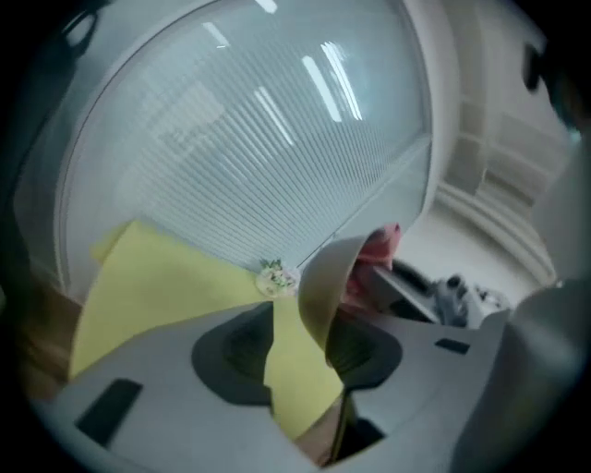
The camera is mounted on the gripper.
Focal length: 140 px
For this image, determine the depth of the surface at (270, 287).
=> about 0.550 metres
Say how much deeper the surface at (391, 160) sits than the surface at (343, 153).
=> about 0.152 metres
Estimate depth: the surface at (236, 205).
=> about 0.456 metres
